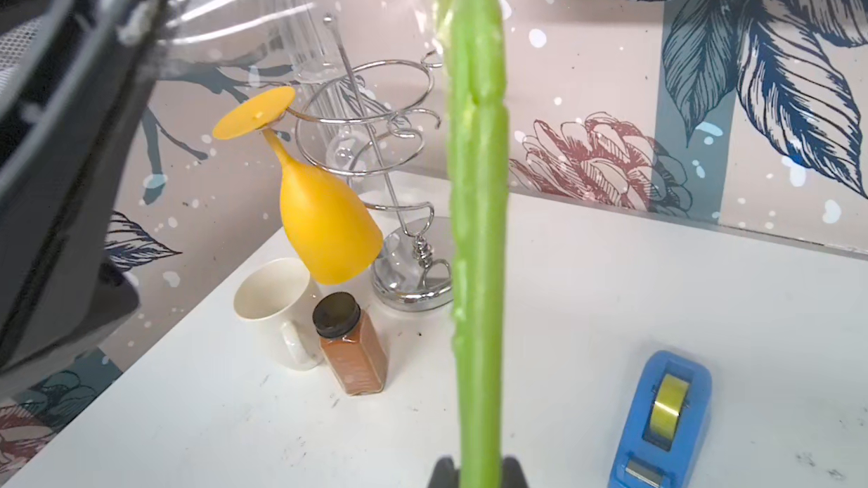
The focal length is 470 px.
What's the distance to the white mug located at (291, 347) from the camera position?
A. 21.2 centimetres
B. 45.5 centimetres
B
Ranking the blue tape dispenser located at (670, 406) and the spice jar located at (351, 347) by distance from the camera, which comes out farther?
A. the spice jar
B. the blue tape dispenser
A
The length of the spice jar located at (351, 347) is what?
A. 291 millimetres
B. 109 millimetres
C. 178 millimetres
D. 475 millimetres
B
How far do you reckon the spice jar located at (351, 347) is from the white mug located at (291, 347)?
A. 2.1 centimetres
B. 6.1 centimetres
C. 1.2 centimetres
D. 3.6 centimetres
B
